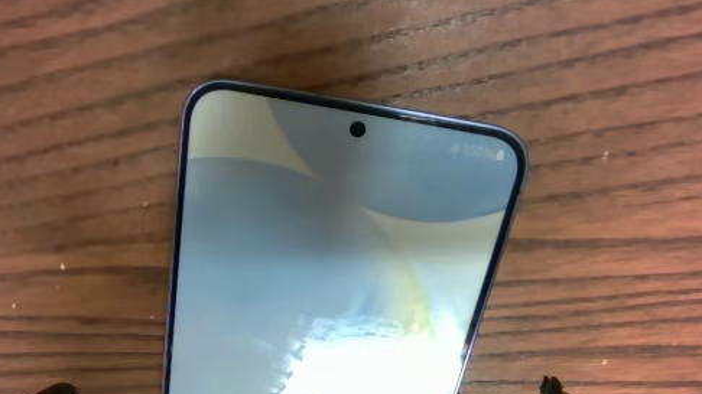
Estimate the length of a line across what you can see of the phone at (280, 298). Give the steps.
Real span ~ 8.0 cm
Endpoints: (171, 290), (480, 314)
Span in the image = sqrt((480 - 171)**2 + (314 - 290)**2) = 310 px
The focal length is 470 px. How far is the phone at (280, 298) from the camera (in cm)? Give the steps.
Distance = focal length * real span / span in the image = 470 * 8.0 / 310 = 12.1 cm
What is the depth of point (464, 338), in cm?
12.3
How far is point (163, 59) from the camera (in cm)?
10.4
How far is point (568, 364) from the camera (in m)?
0.125
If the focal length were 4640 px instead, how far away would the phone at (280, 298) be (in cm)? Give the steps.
Distance = focal length * real span / span in the image = 4640 * 8.0 / 310 = 119.7 cm
